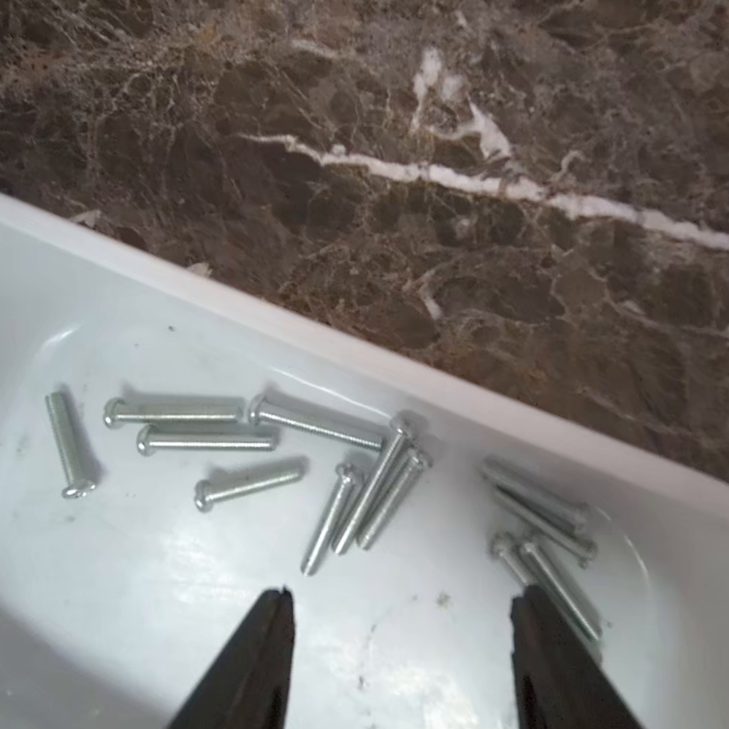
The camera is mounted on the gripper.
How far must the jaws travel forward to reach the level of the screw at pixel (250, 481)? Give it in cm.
5.9cm ahead.
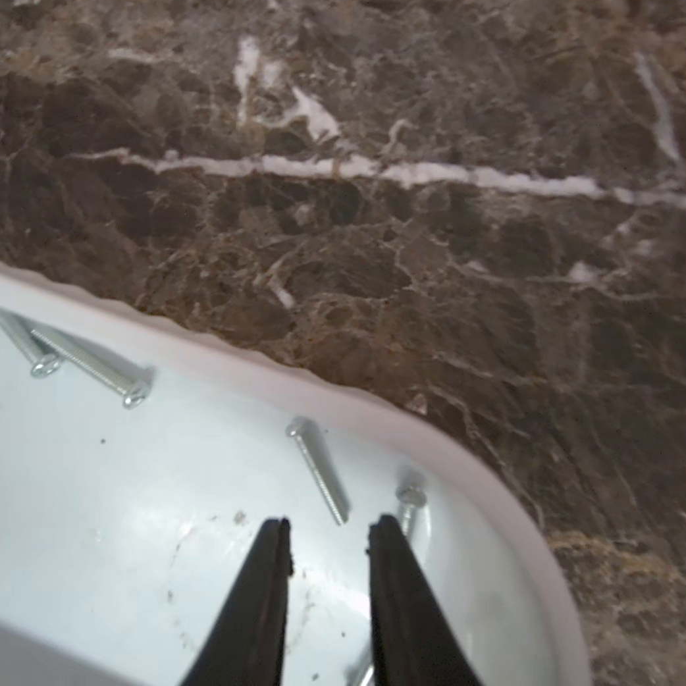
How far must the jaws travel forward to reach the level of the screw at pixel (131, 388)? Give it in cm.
5.7cm ahead.
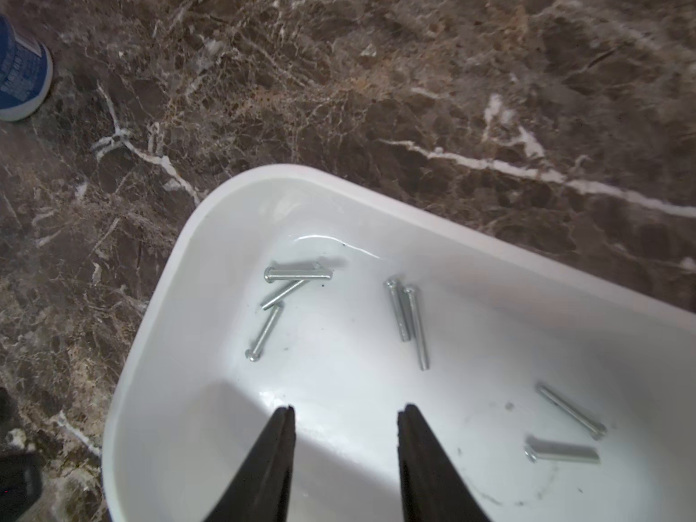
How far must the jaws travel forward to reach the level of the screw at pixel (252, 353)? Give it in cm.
7.2cm ahead.
